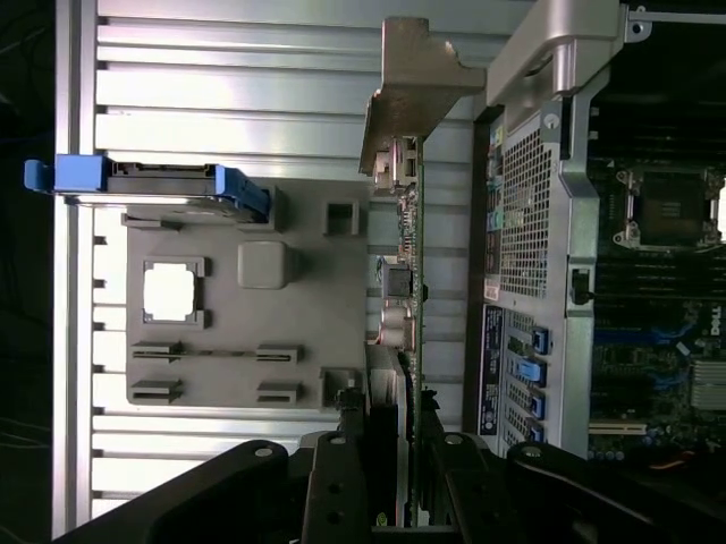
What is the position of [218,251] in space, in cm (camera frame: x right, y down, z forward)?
(-13.0, -2.4, 40.4)

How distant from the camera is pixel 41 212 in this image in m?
1.244

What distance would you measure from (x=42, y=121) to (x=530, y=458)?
1551 millimetres

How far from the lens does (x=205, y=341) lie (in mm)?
407

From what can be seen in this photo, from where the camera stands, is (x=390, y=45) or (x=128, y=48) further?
(x=128, y=48)

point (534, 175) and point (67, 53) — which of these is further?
point (67, 53)

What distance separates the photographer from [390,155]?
0.464 feet

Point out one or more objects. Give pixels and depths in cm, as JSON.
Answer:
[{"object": "gpu", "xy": [411, 289], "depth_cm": 14.6}]

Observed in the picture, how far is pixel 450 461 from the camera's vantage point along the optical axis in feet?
0.325

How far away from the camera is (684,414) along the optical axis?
0.405 meters

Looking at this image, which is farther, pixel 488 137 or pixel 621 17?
pixel 488 137

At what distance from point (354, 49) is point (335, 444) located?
1.273ft

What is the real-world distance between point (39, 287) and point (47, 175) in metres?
1.245

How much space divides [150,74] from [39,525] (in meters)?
1.468

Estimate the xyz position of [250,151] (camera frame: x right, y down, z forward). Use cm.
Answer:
(-10.2, -11.6, 40.9)

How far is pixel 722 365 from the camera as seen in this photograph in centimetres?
40.0

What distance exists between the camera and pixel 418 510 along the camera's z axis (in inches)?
4.96

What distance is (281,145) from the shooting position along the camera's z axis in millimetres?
409
